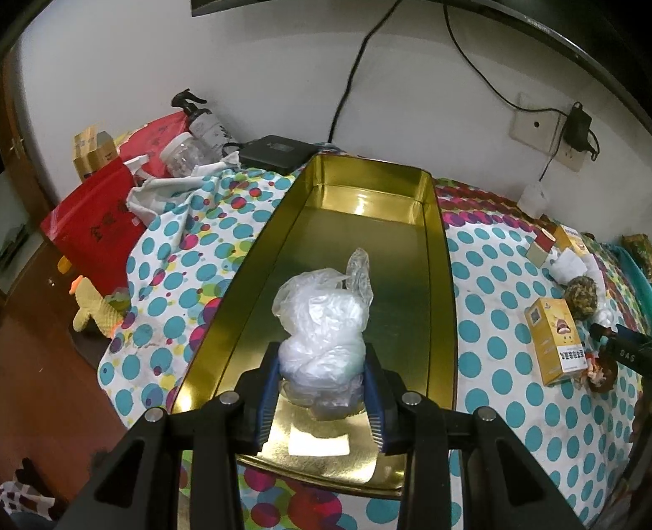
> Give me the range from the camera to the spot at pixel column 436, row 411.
66 millimetres
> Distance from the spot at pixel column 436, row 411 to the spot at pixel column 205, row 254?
270 millimetres
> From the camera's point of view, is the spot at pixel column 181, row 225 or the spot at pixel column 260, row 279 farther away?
the spot at pixel column 181, row 225
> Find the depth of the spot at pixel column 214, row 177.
368 millimetres
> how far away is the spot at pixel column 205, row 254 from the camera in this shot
266 millimetres
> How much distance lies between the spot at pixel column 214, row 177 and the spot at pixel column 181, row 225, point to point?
115 millimetres
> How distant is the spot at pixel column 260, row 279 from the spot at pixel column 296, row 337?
120 millimetres
